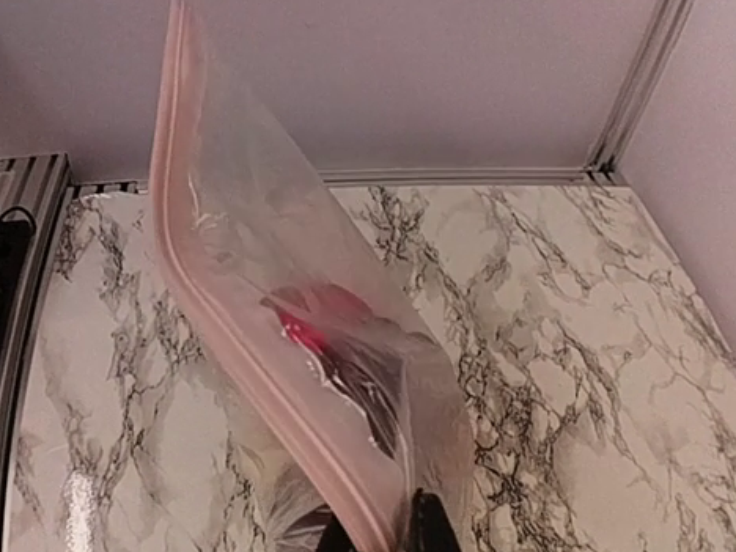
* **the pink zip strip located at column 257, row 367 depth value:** 92 mm.
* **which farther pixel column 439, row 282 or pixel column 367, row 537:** Pixel column 439, row 282.
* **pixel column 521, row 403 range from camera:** 446 mm.
